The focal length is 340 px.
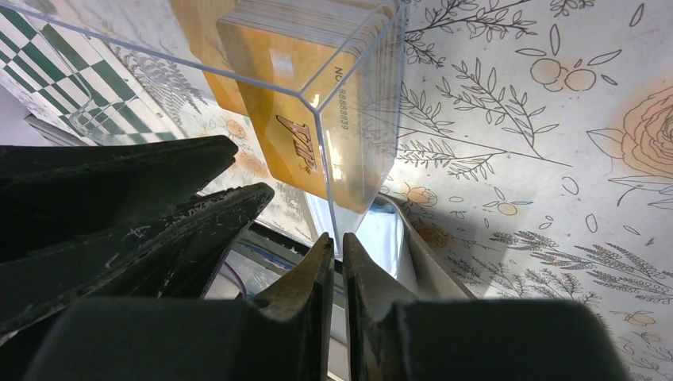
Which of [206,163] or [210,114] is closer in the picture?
[206,163]

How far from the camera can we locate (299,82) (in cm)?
11.4

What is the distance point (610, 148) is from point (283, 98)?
11.9 cm

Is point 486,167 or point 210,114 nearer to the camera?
point 486,167

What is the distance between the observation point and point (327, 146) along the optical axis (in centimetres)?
13.2

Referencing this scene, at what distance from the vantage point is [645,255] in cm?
14.9

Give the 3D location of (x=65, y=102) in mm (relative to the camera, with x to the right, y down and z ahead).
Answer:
(-329, -110, 407)

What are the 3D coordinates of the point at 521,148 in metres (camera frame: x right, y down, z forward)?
(0.074, -0.019, 0.140)

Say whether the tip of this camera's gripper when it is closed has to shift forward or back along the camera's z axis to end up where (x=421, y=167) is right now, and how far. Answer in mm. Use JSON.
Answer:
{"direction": "forward", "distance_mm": 31}

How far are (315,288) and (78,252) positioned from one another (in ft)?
0.218

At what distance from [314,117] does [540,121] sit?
0.084 m

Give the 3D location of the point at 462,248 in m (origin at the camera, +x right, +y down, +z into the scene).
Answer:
(0.078, 0.034, 0.217)

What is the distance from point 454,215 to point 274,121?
0.116m

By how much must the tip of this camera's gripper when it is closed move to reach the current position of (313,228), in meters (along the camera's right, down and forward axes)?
(-0.022, 0.012, 0.155)

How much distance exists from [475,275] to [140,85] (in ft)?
0.955

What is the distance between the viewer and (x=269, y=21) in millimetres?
112

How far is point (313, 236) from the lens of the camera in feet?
1.046

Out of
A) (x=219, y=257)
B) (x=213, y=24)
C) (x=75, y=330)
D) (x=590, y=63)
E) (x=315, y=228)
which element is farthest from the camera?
(x=315, y=228)

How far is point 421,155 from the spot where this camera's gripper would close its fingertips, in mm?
61

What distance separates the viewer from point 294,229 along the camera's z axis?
0.343 metres

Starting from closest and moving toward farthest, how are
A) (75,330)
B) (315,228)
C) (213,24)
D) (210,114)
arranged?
(75,330)
(213,24)
(210,114)
(315,228)

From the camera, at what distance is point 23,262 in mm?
86

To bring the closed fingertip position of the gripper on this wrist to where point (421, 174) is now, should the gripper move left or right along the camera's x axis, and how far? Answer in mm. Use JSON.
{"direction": "right", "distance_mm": 45}

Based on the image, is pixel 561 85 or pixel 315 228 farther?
pixel 315 228

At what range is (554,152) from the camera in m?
0.133

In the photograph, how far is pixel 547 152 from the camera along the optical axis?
0.443 ft

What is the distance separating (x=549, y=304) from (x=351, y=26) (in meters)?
0.100
